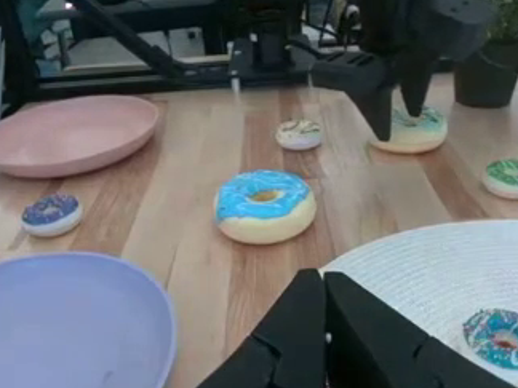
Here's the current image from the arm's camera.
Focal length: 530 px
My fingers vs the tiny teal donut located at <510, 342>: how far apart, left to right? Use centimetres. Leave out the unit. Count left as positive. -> -11.8
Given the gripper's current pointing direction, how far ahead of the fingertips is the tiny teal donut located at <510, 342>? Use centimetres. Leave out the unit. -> 14.2
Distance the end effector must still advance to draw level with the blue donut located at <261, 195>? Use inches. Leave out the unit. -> 12.1
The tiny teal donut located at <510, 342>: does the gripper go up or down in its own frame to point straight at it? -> down
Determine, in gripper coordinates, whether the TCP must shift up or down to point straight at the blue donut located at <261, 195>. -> down
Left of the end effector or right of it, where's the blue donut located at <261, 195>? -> left
